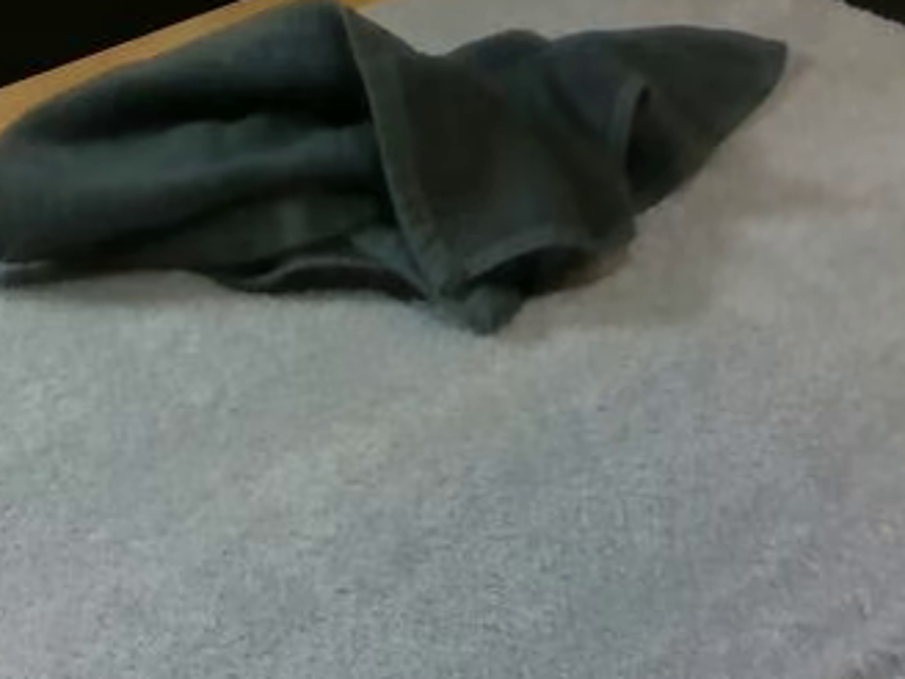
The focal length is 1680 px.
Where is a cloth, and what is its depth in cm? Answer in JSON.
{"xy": [293, 150], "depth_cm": 63.4}
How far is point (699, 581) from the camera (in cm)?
51.2
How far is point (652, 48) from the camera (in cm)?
72.2
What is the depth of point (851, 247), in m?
0.650
